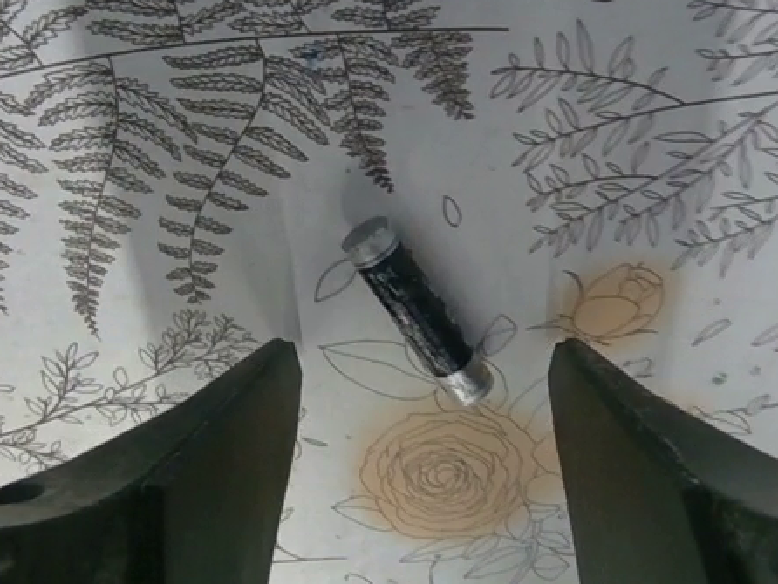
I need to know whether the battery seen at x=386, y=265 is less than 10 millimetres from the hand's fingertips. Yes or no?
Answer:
no
